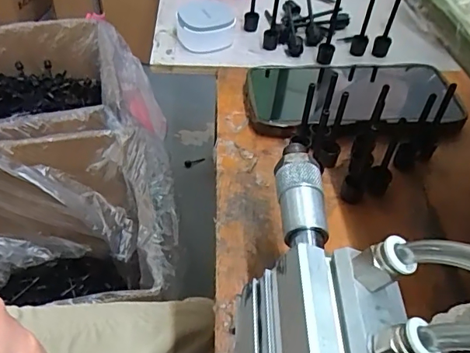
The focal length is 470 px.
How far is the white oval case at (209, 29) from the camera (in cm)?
46.8
